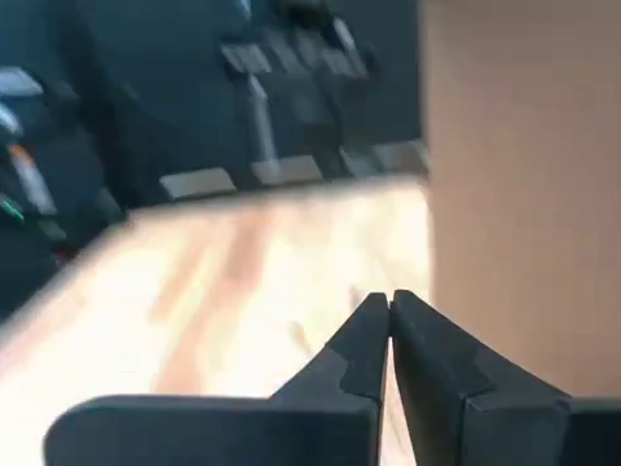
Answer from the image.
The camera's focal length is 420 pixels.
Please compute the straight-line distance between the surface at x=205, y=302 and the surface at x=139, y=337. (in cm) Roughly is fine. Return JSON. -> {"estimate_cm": 7}
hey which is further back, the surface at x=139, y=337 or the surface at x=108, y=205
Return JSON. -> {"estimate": "surface at x=108, y=205"}
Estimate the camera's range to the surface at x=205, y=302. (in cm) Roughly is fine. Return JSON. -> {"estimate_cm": 43}
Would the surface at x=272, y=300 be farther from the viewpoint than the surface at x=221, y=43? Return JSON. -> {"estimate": false}
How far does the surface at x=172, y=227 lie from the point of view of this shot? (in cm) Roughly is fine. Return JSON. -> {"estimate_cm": 66}
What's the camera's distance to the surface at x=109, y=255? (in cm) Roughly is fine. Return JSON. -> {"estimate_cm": 59}
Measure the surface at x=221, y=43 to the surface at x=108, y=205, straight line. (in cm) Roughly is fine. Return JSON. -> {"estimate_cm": 39}
